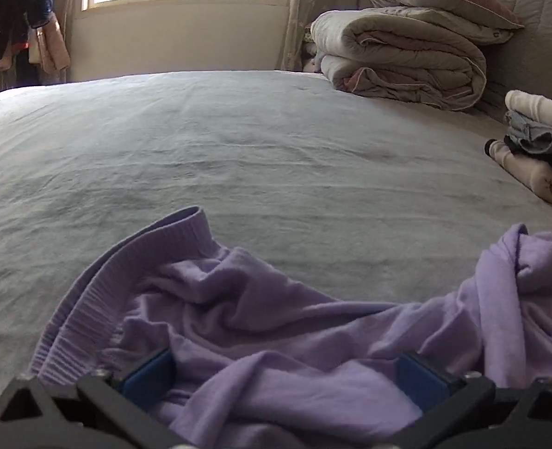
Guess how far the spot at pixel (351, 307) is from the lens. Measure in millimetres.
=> 165mm
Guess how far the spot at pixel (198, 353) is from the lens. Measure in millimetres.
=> 130mm
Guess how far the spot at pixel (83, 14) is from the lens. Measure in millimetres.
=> 1854mm
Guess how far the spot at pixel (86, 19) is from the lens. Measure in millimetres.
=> 1877mm
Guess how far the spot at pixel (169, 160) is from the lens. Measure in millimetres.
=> 367mm
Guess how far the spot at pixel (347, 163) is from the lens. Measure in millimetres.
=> 395mm
